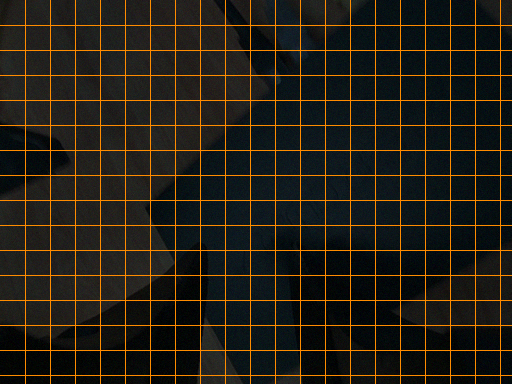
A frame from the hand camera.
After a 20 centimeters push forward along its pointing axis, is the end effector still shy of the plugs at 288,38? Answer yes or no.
No

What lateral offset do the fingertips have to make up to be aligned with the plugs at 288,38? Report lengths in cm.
right by 1.7

